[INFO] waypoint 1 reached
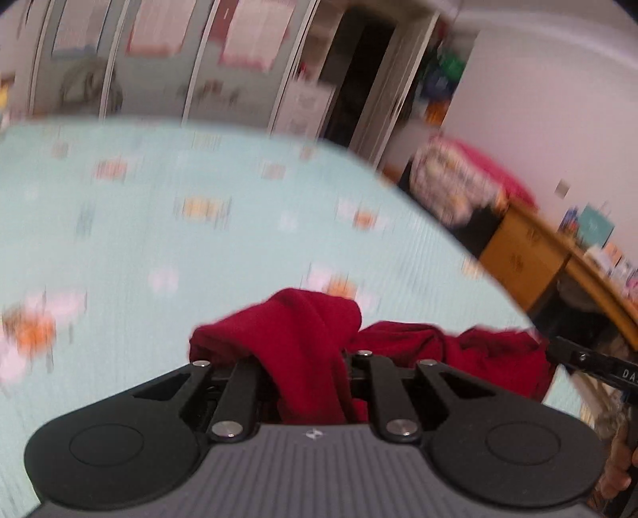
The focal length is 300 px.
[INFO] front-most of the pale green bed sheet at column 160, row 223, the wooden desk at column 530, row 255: the pale green bed sheet
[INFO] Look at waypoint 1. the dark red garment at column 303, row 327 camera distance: 11.3 centimetres
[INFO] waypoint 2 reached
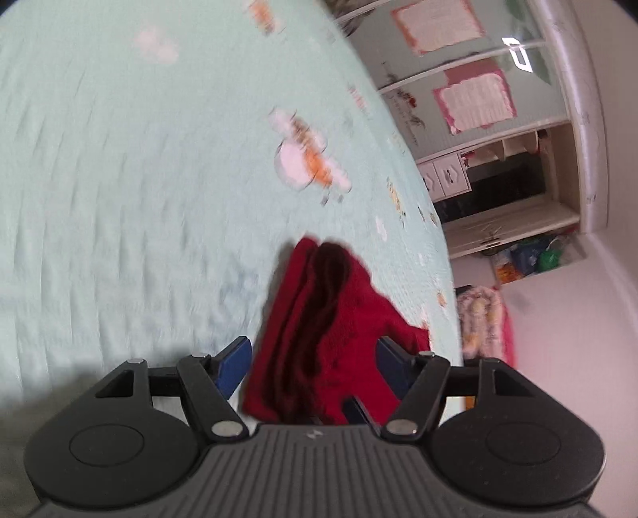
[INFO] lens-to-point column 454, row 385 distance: 8.3 centimetres
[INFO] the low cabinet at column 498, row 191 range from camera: 418.6 centimetres
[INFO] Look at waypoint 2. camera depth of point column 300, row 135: 37.6 centimetres
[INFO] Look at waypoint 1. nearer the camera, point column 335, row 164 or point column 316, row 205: point column 316, row 205
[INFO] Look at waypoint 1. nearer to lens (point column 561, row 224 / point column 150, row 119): point column 561, row 224
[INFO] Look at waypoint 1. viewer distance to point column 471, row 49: 185.2 centimetres
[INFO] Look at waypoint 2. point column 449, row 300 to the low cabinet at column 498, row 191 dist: 409.0 centimetres
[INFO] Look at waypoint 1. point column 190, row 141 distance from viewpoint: 103.3 centimetres
